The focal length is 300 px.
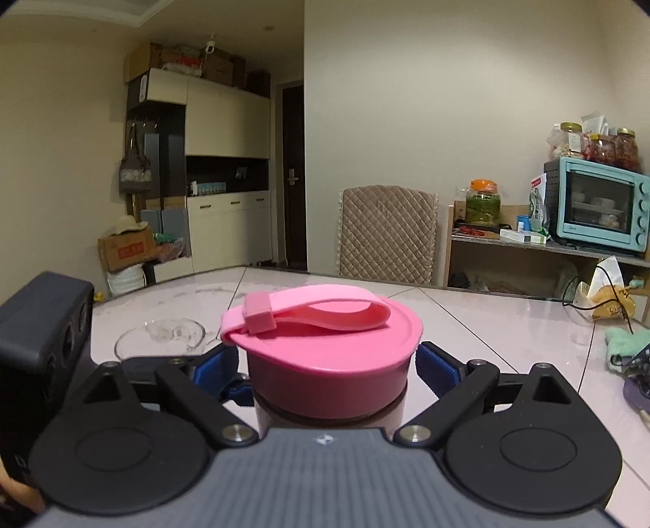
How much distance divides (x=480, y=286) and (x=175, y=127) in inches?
93.33

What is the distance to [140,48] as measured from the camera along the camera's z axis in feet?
4.80

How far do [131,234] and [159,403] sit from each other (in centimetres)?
214.9

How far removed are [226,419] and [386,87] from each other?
146.4 centimetres

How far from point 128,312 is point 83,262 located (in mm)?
1797

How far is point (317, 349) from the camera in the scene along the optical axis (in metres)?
0.11

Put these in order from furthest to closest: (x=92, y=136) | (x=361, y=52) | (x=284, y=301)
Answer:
(x=92, y=136), (x=361, y=52), (x=284, y=301)

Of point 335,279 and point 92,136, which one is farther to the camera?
point 92,136

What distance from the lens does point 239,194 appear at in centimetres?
269.9

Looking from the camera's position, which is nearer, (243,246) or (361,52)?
(361,52)

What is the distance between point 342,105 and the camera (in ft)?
4.25

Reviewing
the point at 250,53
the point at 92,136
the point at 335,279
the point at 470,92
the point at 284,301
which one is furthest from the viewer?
the point at 250,53

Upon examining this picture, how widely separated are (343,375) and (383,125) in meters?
1.37

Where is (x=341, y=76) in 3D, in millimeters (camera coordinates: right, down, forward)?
(77, -972, 1252)

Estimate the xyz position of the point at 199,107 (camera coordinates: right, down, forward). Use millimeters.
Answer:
(-1034, -1368, 2045)

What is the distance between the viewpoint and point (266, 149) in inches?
115.04

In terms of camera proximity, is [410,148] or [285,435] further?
[410,148]

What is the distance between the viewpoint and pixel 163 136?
6.739ft

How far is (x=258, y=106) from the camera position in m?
2.66

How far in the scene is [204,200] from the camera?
232.4 centimetres

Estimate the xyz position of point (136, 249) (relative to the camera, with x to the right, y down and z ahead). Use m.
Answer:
(-1.332, -0.182, 1.820)

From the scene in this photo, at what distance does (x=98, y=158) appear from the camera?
5.329ft

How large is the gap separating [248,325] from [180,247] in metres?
2.37
